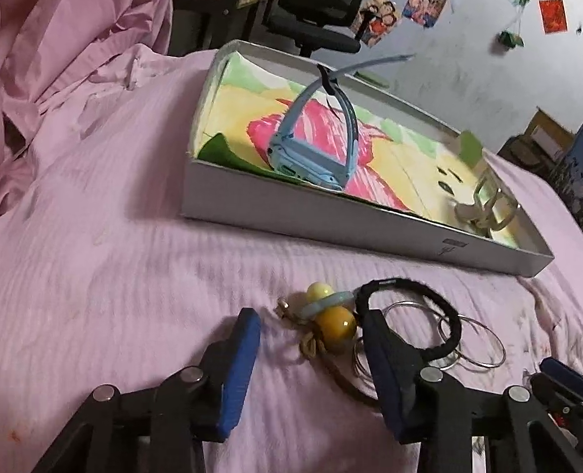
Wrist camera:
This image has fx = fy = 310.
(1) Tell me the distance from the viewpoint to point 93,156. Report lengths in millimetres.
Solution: 153
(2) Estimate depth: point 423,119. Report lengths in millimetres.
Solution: 378
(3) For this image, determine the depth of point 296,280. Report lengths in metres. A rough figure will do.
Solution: 0.13
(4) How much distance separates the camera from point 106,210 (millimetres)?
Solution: 131
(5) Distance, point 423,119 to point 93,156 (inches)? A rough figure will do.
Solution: 16
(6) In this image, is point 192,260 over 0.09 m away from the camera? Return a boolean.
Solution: true
